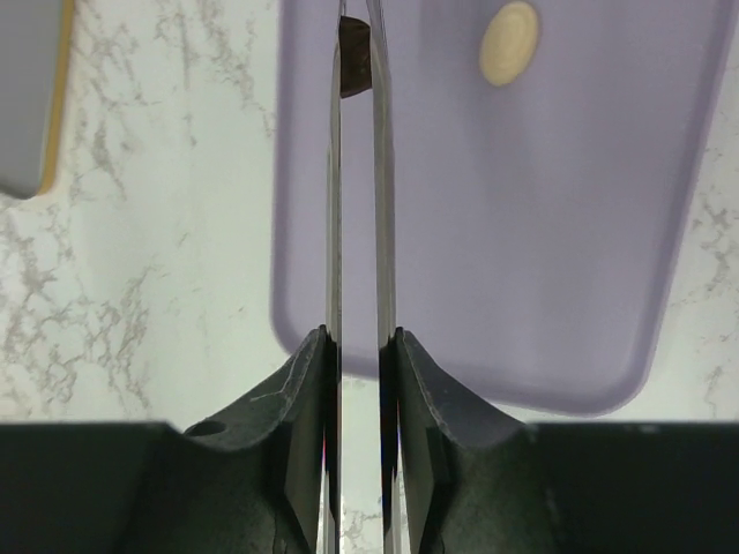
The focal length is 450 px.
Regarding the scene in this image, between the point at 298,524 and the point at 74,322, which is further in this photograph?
the point at 74,322

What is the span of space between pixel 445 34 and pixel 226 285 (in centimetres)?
20.4

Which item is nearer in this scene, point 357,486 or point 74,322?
point 357,486

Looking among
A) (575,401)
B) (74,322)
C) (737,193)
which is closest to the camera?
(737,193)

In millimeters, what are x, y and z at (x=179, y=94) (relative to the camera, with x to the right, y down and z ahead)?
(-119, -117, 284)

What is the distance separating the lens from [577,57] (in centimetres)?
22.6

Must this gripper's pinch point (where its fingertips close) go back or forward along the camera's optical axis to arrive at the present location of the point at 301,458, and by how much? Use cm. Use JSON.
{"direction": "back", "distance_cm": 6.7}

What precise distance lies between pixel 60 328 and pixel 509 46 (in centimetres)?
37.0

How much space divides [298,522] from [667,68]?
25.7 cm

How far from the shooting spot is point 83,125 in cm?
30.6

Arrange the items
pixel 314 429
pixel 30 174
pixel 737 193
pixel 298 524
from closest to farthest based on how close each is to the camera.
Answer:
1. pixel 298 524
2. pixel 314 429
3. pixel 737 193
4. pixel 30 174

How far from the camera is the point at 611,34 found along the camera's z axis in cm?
22.0

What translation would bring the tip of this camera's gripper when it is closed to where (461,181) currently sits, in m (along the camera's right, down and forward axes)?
(0.055, -0.075, 0.104)

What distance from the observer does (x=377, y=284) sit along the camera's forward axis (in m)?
0.276

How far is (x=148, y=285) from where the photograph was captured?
322mm

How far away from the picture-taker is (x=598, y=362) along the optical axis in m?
0.256

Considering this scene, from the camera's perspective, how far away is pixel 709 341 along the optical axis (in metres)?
0.242

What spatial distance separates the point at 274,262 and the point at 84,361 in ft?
0.625

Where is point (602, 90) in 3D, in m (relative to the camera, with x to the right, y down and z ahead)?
(0.119, -0.095, 0.227)

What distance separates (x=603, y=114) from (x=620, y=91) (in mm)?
13

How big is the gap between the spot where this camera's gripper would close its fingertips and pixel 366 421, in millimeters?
172

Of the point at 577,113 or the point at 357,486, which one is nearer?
the point at 577,113

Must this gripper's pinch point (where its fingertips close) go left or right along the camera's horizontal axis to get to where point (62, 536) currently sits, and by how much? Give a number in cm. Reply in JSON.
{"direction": "left", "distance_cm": 1.8}

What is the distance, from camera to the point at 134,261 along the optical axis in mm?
320

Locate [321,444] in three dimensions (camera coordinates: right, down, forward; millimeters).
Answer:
(-12, 42, 114)

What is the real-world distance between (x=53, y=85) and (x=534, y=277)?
0.337m

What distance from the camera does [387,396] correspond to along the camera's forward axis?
0.127 m
